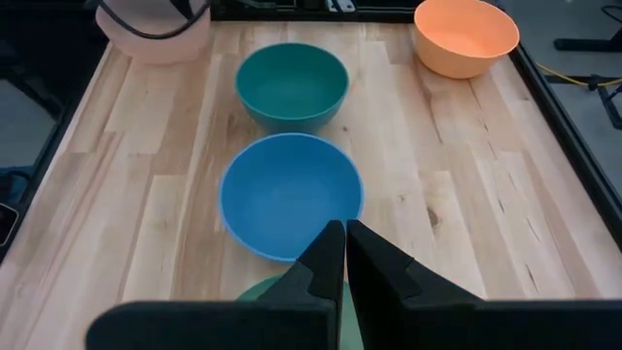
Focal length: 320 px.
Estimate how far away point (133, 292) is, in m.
0.336
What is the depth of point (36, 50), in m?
0.633
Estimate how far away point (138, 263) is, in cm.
35.1
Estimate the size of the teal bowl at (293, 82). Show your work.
Physical size ≈ 14.7 cm
Edges: (236, 87), (347, 87)
Apparent size = 347 - 236 = 111 px
